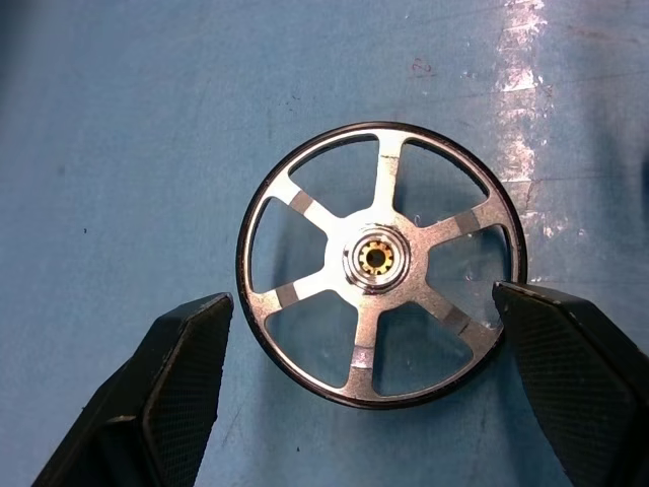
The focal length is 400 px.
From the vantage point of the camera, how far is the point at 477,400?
126 millimetres

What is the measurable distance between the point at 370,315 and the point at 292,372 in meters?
0.03

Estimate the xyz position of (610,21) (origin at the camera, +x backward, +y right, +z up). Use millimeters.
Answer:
(-140, 101, 80)

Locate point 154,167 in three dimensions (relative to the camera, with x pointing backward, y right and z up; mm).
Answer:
(-213, -91, 42)

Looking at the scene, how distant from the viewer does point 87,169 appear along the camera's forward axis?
23.4 centimetres

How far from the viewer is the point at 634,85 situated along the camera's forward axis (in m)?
0.13

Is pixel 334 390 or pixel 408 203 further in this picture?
pixel 408 203

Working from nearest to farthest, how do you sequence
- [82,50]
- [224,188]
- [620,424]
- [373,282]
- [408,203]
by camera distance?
[620,424], [373,282], [408,203], [224,188], [82,50]

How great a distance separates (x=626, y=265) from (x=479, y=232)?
0.04 meters

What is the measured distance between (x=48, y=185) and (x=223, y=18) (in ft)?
0.49

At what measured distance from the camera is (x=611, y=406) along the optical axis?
0.06 metres

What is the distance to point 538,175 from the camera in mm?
136

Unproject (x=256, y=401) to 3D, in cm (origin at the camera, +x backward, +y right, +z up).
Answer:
(-15.7, -2.7, -6.1)

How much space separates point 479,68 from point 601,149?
54 mm

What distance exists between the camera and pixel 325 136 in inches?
4.97

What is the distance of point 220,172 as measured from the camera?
193 millimetres

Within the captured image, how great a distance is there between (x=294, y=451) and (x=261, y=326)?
0.06 meters

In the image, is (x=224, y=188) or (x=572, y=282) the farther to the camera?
(x=224, y=188)

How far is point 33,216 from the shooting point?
0.24 m

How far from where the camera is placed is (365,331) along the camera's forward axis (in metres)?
0.12

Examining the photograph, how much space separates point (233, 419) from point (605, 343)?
0.443 ft

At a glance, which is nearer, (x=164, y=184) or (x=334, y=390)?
(x=334, y=390)

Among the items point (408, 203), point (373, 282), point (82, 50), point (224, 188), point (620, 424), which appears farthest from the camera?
point (82, 50)
